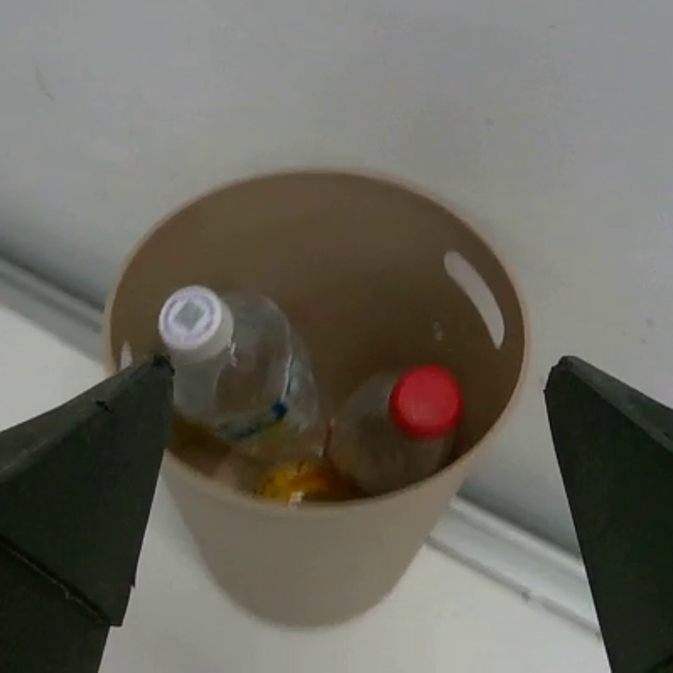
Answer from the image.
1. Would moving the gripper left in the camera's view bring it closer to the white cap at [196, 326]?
yes
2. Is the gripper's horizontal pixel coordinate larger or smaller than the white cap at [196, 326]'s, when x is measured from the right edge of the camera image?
smaller
